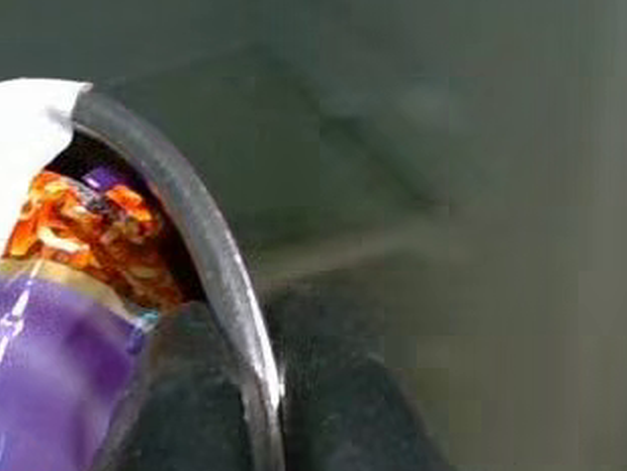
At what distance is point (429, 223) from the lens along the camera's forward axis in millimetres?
361

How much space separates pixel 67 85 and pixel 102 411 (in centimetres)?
4.9

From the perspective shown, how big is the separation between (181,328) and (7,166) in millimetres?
40

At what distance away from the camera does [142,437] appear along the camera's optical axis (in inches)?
2.52

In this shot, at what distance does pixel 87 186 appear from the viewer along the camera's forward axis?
0.114 metres

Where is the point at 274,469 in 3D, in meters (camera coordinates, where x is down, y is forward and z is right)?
(0.021, 0.074, -0.004)

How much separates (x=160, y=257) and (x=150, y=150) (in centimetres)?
1.5

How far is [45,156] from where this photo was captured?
0.371ft

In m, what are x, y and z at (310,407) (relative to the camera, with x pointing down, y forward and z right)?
(0.015, 0.073, 0.000)

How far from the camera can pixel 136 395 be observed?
0.256ft

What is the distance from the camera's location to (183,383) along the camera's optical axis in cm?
6.9

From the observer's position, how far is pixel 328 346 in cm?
8.1

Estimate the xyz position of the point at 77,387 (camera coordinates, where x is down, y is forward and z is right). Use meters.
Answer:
(0.020, 0.105, -0.031)

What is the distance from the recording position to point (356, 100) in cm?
39.5

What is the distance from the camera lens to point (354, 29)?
37.5 centimetres
